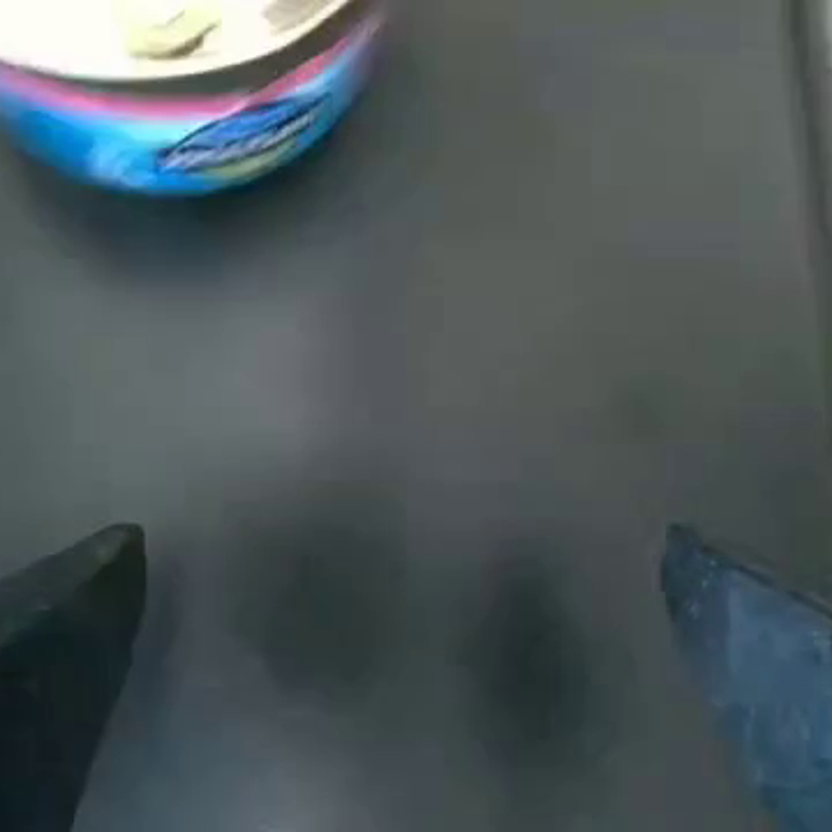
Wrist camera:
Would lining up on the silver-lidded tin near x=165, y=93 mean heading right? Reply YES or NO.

NO

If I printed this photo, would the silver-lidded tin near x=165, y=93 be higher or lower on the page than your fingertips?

In the photo, the silver-lidded tin near x=165, y=93 appears higher than the fingertips.

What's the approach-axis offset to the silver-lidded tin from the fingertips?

10 millimeters more.

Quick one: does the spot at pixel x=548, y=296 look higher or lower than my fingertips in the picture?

The spot at pixel x=548, y=296 is higher in the picture.

